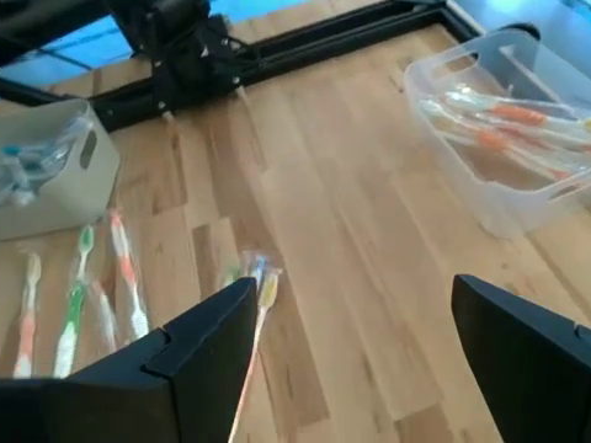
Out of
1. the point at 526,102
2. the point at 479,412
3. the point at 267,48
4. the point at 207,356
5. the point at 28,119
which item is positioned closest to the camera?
the point at 207,356

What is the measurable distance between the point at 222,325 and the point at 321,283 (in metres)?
0.30

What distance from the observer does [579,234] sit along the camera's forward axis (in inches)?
13.58

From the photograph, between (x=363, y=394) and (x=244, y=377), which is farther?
(x=363, y=394)

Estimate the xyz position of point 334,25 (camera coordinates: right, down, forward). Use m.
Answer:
(0.059, -0.298, 0.599)

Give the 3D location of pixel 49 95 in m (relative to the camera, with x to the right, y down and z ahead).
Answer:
(-0.315, -0.162, 0.530)

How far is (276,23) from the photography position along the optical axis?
0.66 metres

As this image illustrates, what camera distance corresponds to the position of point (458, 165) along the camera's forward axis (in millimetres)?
358

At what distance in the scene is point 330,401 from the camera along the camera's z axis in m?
0.31

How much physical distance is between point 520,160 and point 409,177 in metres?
0.11

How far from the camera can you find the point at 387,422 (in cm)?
29.7

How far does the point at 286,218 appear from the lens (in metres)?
0.43

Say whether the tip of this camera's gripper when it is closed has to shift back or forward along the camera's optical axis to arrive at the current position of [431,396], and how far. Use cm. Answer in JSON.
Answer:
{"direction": "forward", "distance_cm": 19.1}

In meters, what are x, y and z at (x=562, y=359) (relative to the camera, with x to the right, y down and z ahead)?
(0.044, 0.023, 0.062)

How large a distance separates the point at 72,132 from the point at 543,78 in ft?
1.67

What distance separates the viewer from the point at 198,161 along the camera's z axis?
0.51 meters

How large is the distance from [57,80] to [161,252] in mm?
455

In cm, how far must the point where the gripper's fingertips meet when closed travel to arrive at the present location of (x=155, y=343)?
5.8

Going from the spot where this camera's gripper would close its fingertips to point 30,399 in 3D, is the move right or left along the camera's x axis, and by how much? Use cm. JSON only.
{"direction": "left", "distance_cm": 4.1}

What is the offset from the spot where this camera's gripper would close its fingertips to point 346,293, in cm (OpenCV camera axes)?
(2.9, 4.8, 25.6)

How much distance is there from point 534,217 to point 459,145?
116mm

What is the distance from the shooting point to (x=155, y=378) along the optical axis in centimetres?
5.8

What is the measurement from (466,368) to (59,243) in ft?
1.47

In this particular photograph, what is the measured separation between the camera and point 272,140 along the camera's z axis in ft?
1.65

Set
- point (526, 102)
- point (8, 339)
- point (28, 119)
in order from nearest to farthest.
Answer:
point (526, 102)
point (8, 339)
point (28, 119)

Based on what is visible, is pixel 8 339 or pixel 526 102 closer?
pixel 526 102
